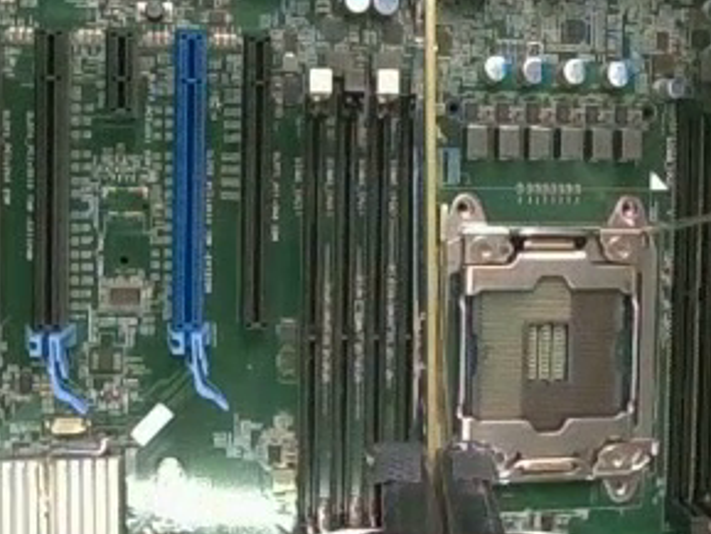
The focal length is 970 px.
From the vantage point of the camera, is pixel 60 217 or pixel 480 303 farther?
pixel 480 303

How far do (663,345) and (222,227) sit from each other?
5.99 inches

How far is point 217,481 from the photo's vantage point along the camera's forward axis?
1.031 feet

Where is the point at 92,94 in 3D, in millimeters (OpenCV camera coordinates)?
(-80, -53, 293)

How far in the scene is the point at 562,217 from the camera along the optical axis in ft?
1.044

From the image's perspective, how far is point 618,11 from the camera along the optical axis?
312 mm

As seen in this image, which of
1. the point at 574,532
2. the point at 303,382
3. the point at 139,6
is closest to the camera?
the point at 139,6

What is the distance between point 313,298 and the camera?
0.309 metres

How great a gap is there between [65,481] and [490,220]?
0.154 metres

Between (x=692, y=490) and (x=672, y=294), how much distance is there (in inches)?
2.64

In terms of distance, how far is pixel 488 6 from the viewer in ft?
1.003

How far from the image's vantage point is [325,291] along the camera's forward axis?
309 millimetres

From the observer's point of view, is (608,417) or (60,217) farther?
(608,417)

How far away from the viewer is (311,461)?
31.5cm

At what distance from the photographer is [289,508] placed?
319mm

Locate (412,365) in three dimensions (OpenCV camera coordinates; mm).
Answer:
(18, 31, 316)

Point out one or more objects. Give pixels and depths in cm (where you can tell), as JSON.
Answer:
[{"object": "socket", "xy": [544, 340], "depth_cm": 32.0}, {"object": "ram", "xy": [434, 190]}]

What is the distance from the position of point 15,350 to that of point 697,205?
224 mm
